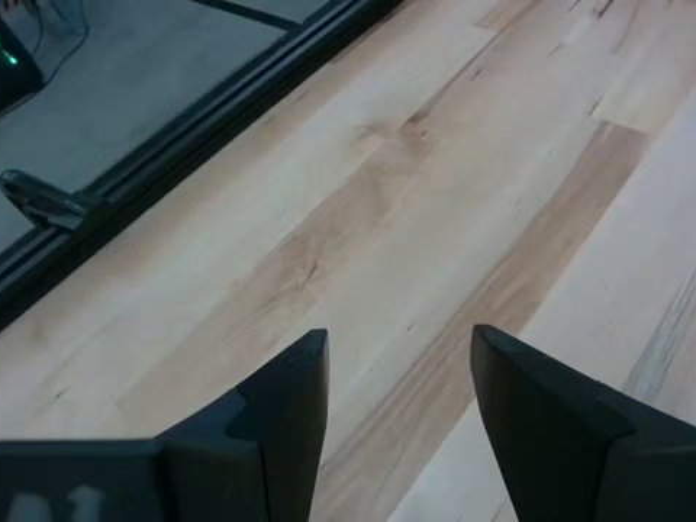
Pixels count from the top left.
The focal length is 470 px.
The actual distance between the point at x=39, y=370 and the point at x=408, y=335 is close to 19.1 cm.
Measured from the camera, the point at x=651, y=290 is 20.5 cm away.
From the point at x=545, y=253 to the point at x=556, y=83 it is 13.4 cm.
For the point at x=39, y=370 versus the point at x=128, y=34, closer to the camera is the point at x=39, y=370.
